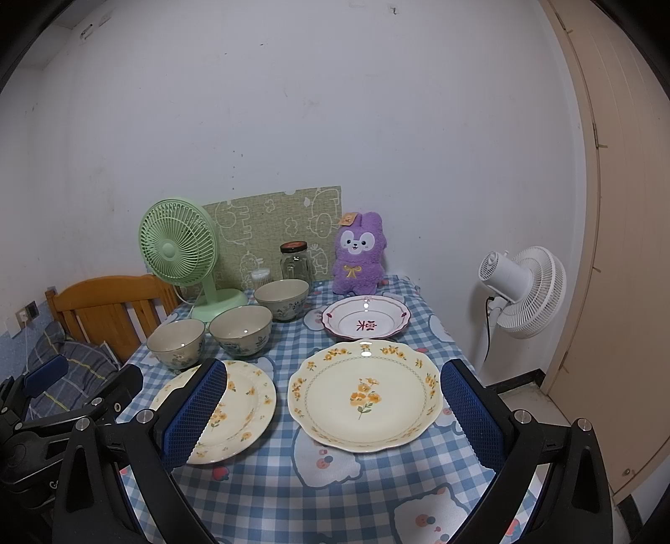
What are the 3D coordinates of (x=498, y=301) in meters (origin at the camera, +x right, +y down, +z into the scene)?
(0.488, 0.040, 0.651)

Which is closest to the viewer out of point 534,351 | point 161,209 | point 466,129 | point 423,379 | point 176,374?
point 423,379

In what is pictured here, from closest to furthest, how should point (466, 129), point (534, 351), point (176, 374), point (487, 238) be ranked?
point (176, 374) → point (466, 129) → point (487, 238) → point (534, 351)

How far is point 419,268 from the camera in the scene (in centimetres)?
78.0

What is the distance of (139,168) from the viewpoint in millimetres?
596

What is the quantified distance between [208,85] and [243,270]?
0.604m

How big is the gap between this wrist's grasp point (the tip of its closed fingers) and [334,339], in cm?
37.9

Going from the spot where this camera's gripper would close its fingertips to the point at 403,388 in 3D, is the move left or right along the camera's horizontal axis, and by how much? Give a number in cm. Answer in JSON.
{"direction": "right", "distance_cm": 10.2}

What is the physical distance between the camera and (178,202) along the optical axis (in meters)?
0.465

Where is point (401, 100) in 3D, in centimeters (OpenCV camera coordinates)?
(19.6, -54.0, 58.0)

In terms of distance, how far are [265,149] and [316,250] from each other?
330 mm

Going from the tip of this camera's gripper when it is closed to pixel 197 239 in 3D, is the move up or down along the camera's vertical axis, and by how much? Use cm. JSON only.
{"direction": "up", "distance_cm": 14.0}

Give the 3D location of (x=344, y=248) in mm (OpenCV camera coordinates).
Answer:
(28, -102, 663)

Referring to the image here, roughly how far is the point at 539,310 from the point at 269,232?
0.785 metres

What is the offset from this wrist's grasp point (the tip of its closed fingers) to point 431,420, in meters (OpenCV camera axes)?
(0.115, 0.120, 0.130)

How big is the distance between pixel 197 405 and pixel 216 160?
0.737 meters

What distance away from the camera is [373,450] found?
0.234 metres

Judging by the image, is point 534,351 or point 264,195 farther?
point 534,351

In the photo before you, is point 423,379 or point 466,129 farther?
point 466,129

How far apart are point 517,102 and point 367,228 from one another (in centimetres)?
76.5

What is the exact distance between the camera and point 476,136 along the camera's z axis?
2.028 feet

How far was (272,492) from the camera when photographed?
21.7cm

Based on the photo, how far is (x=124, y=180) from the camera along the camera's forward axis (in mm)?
602

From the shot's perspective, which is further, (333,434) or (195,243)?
(195,243)

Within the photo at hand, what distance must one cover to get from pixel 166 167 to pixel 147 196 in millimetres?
118

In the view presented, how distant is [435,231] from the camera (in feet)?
2.415

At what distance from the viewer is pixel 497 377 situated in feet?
3.390
